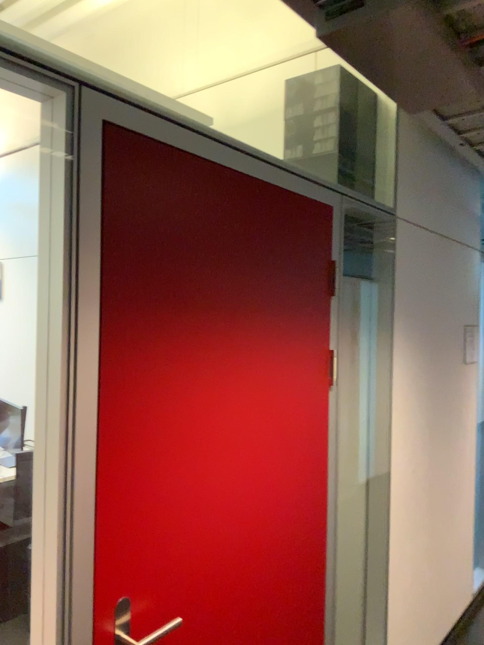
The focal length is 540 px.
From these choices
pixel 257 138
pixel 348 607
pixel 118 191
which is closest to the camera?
pixel 118 191

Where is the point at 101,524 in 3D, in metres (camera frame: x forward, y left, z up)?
(1.07, 0.28, -0.42)

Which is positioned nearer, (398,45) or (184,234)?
(398,45)

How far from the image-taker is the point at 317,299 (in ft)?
5.72

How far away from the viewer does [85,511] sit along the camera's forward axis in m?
1.04

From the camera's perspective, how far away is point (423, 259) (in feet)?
8.45

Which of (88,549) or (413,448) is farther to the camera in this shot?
(413,448)

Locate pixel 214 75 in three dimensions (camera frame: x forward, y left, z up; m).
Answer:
(2.88, 0.14, 1.29)

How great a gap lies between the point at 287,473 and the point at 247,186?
0.85 meters

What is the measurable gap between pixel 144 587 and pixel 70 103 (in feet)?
3.33

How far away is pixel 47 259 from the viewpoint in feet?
3.46

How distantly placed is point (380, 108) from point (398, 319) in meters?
0.90

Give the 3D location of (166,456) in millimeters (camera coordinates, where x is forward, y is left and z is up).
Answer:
(1214, 169, -319)

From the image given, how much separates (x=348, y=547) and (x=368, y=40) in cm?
187

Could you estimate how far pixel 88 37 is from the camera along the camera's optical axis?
10.9ft

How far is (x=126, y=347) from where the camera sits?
3.64 feet

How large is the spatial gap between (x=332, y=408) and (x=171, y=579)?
2.85ft

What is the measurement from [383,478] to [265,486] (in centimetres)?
91

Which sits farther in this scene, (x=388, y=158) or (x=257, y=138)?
(x=257, y=138)

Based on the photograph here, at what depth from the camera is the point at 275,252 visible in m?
1.55

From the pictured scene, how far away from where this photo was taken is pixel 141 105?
45.0 inches

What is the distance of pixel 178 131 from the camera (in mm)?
1223

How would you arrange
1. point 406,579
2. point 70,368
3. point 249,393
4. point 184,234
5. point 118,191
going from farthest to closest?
point 406,579 → point 249,393 → point 184,234 → point 118,191 → point 70,368
